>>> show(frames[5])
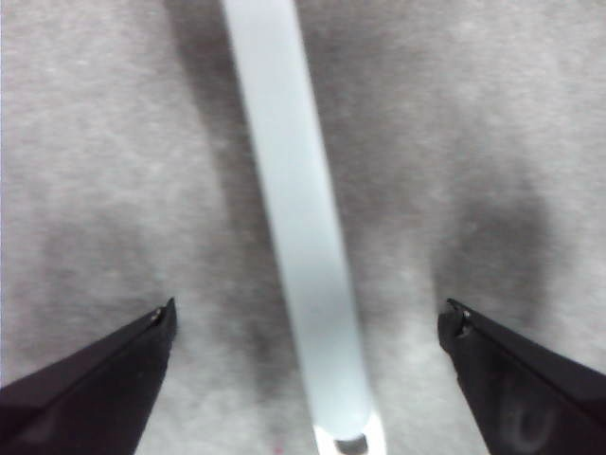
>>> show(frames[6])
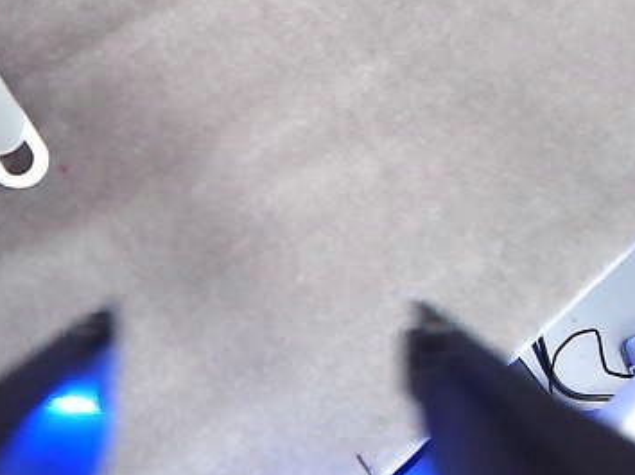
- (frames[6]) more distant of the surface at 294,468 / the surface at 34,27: The surface at 34,27
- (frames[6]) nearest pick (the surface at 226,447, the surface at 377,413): The surface at 226,447
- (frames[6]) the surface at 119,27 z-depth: 282 mm
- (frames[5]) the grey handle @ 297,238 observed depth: 125 mm
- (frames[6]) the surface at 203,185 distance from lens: 279 mm
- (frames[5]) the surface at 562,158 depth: 143 mm
